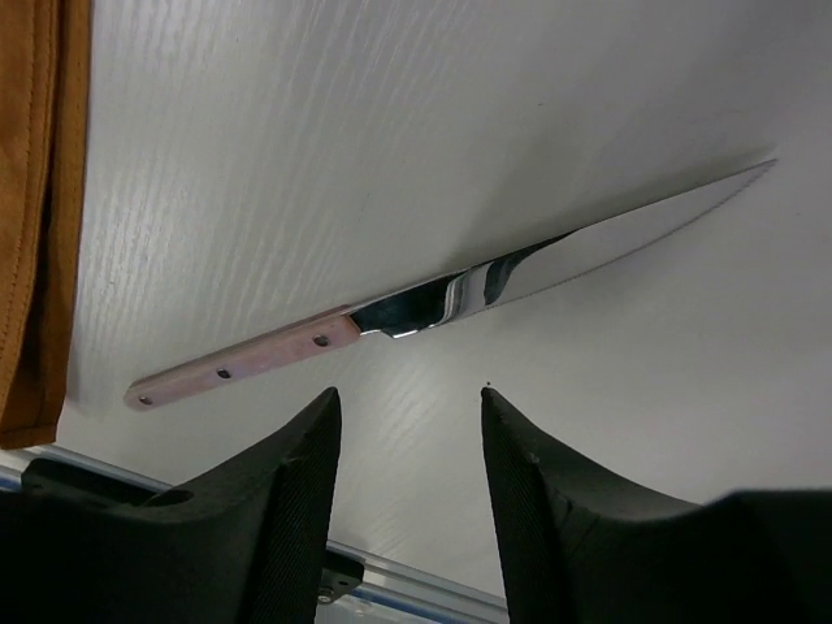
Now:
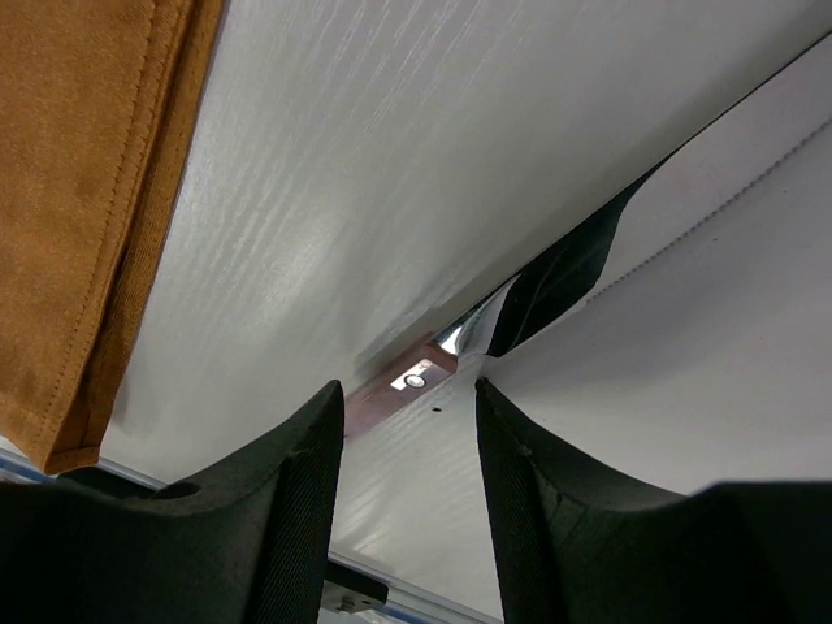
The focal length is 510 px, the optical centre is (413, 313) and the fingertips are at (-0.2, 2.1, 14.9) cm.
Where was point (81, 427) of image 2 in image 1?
[36, 405]
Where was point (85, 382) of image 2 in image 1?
[33, 352]
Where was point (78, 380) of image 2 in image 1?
[20, 347]
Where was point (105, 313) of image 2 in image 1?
[40, 264]
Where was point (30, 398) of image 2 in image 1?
out of view
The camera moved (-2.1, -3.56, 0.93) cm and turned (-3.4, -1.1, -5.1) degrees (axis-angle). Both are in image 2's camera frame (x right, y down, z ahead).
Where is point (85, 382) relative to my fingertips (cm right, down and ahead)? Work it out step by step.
In image 1: (33, 352)
Lens distortion: small
Corrected for the turn = (33, 352) rotated by (3.4, 1.1, 5.1) degrees = (48, 288)
Parallax in y = 288 - 382 = -94 px
Pixels from centre = 288 - 313 = -25 px
Depth = (focal length * move down - pixels from centre * move ahead) / parallax = (510 * (-3.56) - (-25) * 0.93) / (-94) = (-1815.6 - (-23.25)) / (-94) = -1792.35 / (-94) = 19.1 cm
Right of the camera: about -12.5 cm
Down from the camera: about 2.6 cm
Offset = (right, down, depth) - fingertips = (-12.5, 2.6, 19.1) - (-0.2, 2.1, 14.9) = (-12.3, 0.5, 4.2) cm
Would the fingertips close on that exact spot? no
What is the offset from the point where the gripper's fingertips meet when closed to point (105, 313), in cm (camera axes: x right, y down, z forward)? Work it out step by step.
In image 1: (40, 264)
Lens distortion: small
Corrected for the turn = (40, 264) rotated by (3.4, 1.1, 5.1) degrees = (59, 202)
Parallax in y = 202 - 313 = -111 px
Pixels from centre = 202 - 313 = -111 px
Depth = (focal length * move down - pixels from centre * move ahead) / parallax = (510 * (-3.56) - (-111) * 0.93) / (-111) = (-1815.6 - (-103.23)) / (-111) = -1712.37 / (-111) = 15.4 cm
Right of the camera = (x - centre x) * depth / focal length = (105 - 413) * 15.4 / 510 = -9.3 cm
Down from the camera = (y - centre y) * depth / focal length = (313 - 313) * 15.4 / 510 = 0.0 cm
Offset = (right, down, depth) - fingertips = (-9.3, 0.0, 15.4) - (-0.2, 2.1, 14.9) = (-9.1, -2.1, 0.5) cm
Would the fingertips close on that exact spot? no
